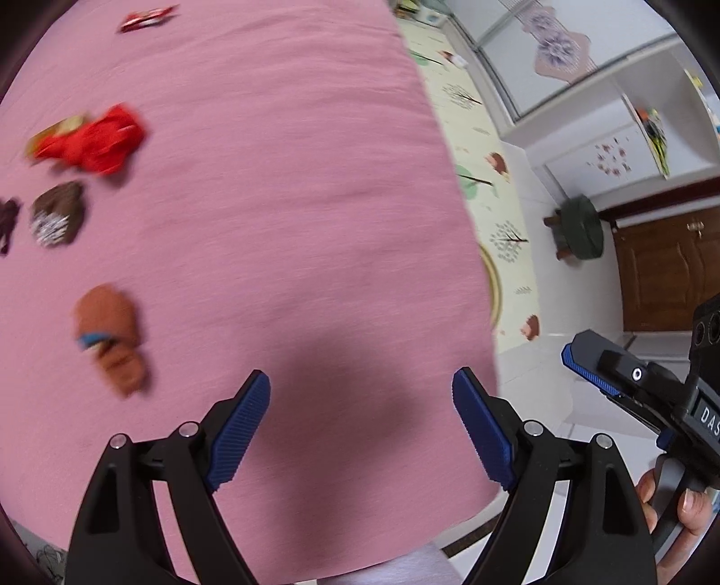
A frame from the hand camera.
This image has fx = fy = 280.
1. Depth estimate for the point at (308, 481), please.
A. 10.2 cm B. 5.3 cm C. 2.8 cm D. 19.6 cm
D
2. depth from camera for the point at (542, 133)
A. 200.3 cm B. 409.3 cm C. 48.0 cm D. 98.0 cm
D
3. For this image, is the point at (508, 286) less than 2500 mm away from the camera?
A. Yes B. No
A
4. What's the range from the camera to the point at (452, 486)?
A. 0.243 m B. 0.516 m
A
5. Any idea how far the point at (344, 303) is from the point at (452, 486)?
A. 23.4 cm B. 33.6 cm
A
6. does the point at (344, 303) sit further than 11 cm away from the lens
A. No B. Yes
B
